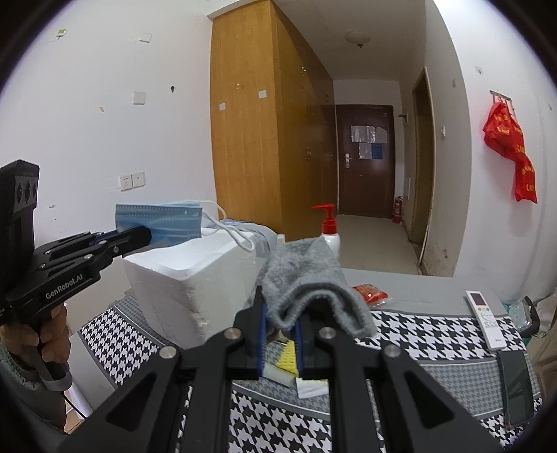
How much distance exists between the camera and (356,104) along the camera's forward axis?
3.053 metres

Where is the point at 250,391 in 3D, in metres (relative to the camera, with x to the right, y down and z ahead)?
(-0.039, 0.212, 0.236)

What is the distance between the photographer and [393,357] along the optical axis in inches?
2.39

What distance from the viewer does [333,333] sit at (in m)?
0.076

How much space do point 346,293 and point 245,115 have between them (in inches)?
62.95

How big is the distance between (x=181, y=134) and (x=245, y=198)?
0.701m

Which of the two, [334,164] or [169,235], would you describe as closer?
[169,235]

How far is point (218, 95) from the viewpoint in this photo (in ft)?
4.560

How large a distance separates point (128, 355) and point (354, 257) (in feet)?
7.364

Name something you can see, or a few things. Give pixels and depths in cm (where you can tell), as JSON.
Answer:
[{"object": "mask", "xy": [160, 221], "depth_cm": 16.6}, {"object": "white remote", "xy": [486, 319]}, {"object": "red-pump soap bottle", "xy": [328, 230], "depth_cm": 37.8}, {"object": "grey cloth", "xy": [306, 282], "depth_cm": 9.3}, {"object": "red snack packet", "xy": [370, 292], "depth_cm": 39.3}, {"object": "black phone", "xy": [518, 386]}]

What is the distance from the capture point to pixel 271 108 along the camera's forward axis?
1.283m

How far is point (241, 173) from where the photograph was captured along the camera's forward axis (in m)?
1.556

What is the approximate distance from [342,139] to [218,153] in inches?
104.39

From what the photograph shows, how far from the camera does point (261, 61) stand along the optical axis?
3.811 ft

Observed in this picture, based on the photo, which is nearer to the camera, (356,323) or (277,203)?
(356,323)

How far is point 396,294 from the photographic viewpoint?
0.410 meters

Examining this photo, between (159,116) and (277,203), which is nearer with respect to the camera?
(159,116)

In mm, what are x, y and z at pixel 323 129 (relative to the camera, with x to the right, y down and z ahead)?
(586, -1409, 2508)
